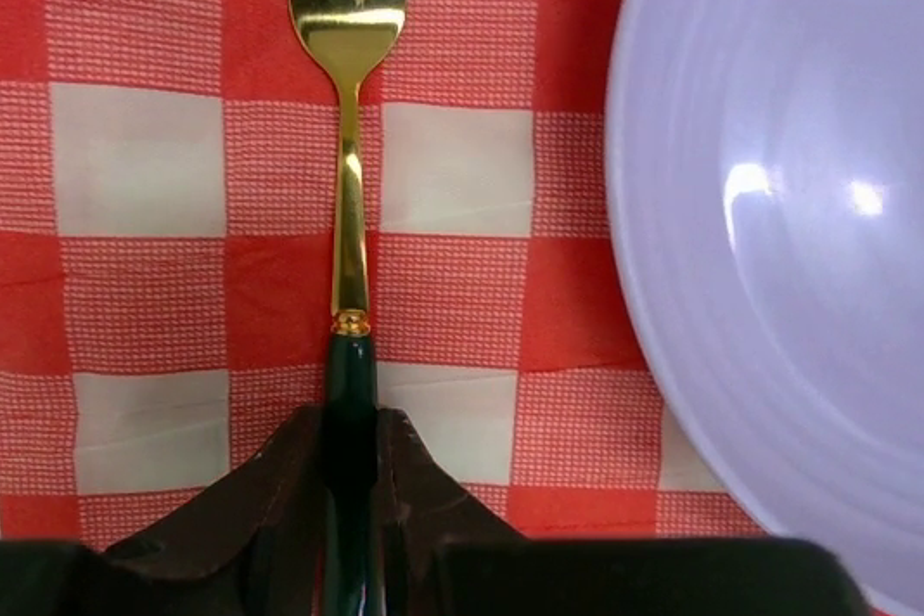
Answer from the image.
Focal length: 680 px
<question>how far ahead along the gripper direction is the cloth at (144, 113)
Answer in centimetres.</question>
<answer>about 3.3 centimetres</answer>
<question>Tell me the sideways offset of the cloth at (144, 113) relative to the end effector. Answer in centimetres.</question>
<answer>4.0 centimetres left</answer>
